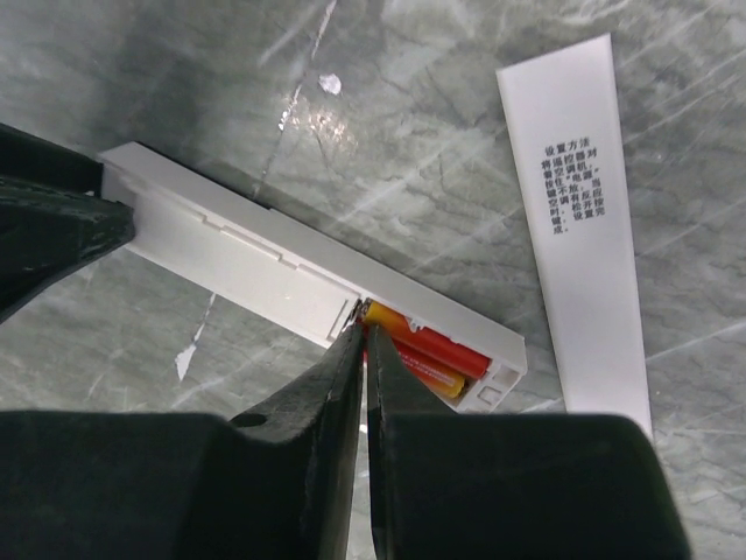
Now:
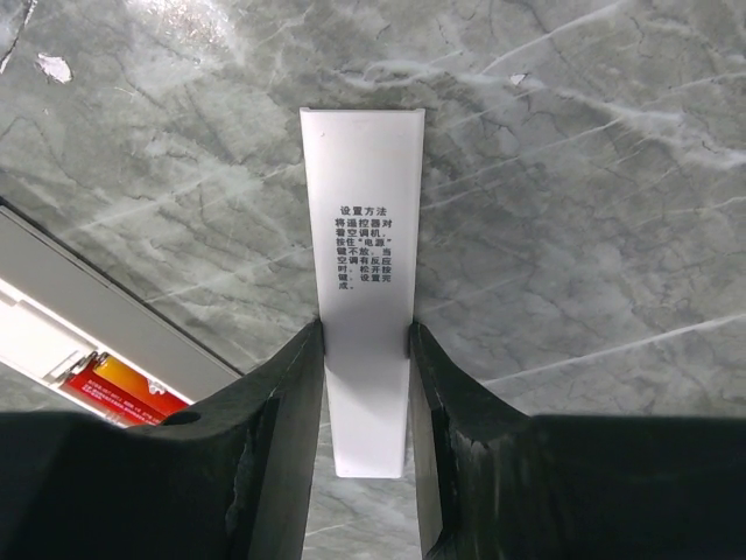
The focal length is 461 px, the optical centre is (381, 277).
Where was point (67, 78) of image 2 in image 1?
[338, 90]
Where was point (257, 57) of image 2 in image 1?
[484, 26]
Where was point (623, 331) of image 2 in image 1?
out of view
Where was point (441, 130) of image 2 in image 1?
[663, 41]
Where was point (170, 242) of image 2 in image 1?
[415, 215]
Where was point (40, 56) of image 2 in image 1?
[320, 78]
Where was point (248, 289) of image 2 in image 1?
[485, 250]
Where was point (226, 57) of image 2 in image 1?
[459, 34]
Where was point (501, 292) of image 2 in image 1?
out of view
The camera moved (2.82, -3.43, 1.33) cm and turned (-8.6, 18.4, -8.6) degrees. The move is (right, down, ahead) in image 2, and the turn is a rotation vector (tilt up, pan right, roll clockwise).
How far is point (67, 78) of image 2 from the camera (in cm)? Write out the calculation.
Match in image 1: (338, 90)
Lens distortion: small
Without the rotation = (338, 90) rotated by (8.6, -18.4, 8.6) degrees = (209, -34)
Shift in x = 209 - 67 = 142 px
Pixels from centre = 209 - 381 = -172 px
Depth = (focal length * move right - pixels from centre * move ahead) / shift = (461 * 2.82 - (-172) * 1.33) / 142 = (1300.02 - (-228.76)) / 142 = 1528.78 / 142 = 10.8 cm
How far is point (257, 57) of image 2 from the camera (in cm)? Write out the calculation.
Match in image 1: (484, 26)
Lens distortion: small
Without the rotation = (484, 26) rotated by (8.6, -18.4, 8.6) degrees = (381, -53)
Shift in x = 381 - 257 = 124 px
Pixels from centre = 381 - 381 = 0 px
Depth = (focal length * move right - pixels from centre * move ahead) / shift = (461 * 2.82 - 0 * 1.33) / 124 = (1300.02 - 0) / 124 = 1300.02 / 124 = 10.5 cm
